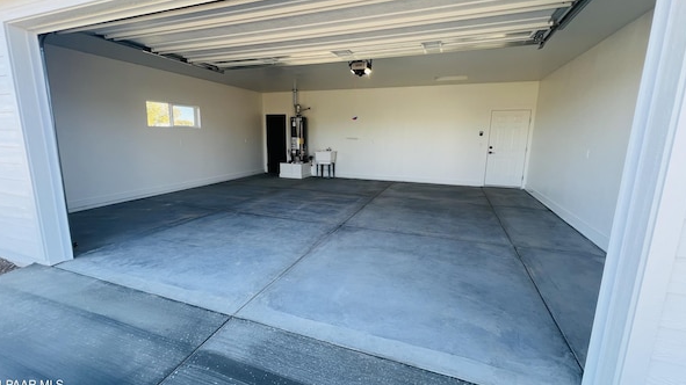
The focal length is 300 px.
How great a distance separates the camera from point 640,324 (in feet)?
4.29

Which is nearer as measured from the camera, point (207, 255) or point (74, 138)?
point (207, 255)

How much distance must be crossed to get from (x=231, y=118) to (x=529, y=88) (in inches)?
317

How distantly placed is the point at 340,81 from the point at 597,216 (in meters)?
6.07

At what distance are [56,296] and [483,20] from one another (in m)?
4.92

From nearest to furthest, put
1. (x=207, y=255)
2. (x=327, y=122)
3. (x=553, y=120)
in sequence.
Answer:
1. (x=207, y=255)
2. (x=553, y=120)
3. (x=327, y=122)

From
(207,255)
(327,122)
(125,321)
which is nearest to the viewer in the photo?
(125,321)

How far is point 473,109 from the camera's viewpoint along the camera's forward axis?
26.4ft

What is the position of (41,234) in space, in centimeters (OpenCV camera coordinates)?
(-310, 44, 298)

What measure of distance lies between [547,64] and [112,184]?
343 inches

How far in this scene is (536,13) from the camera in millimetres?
3139

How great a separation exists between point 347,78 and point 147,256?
5845 millimetres

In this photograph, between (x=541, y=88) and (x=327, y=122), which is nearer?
(x=541, y=88)

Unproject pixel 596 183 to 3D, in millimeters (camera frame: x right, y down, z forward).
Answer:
(3470, -118, 4128)

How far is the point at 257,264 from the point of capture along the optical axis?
3.11 metres

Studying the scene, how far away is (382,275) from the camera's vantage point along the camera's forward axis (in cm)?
296

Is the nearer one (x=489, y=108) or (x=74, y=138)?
(x=74, y=138)

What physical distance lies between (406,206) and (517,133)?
4266 mm

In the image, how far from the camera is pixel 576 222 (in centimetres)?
463

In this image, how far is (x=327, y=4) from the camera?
2.83 metres

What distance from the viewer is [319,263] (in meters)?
3.17

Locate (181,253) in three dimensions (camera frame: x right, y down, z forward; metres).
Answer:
(-1.87, 0.71, 3.39)

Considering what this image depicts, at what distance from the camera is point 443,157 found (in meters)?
8.48
